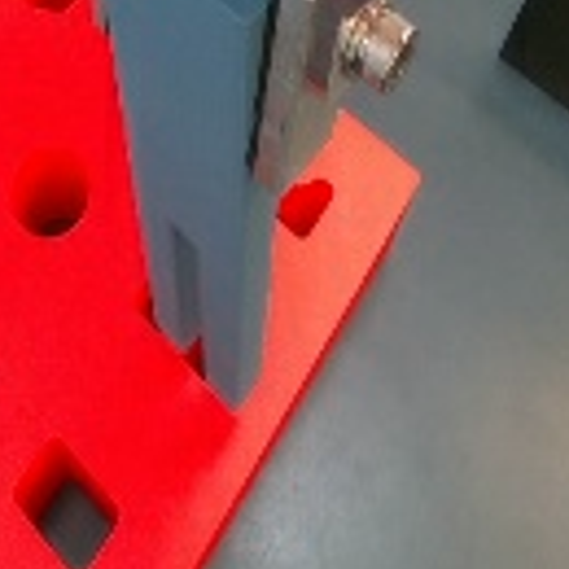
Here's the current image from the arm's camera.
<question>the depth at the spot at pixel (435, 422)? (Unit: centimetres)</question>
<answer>About 33.2 centimetres.</answer>
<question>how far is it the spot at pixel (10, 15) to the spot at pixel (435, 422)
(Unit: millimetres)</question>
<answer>About 247 millimetres.</answer>
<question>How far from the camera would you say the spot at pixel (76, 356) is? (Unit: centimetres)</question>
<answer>About 26.2 centimetres.</answer>
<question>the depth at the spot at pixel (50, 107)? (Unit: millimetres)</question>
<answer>About 298 millimetres.</answer>
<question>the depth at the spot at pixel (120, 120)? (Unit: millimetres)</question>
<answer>About 302 millimetres.</answer>
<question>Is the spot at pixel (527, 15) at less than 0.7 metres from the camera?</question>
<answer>Yes.</answer>
